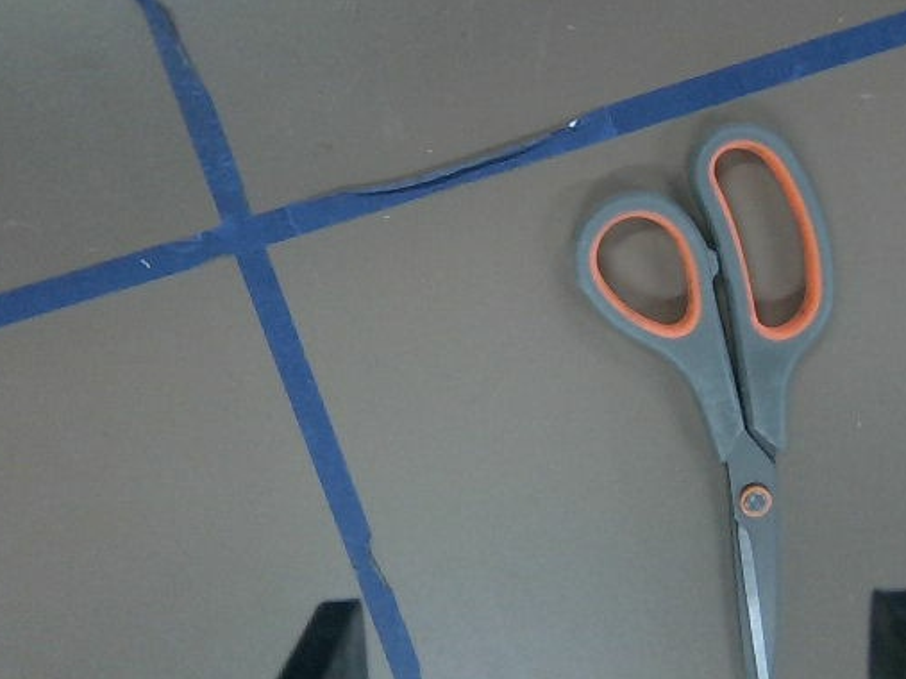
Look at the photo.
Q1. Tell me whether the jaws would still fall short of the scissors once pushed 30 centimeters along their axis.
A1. No

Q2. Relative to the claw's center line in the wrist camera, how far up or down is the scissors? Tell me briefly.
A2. 3 centimeters up relative to the gripper axis.

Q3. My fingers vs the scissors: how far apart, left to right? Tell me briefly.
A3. Estimate: 5 centimeters to the right.

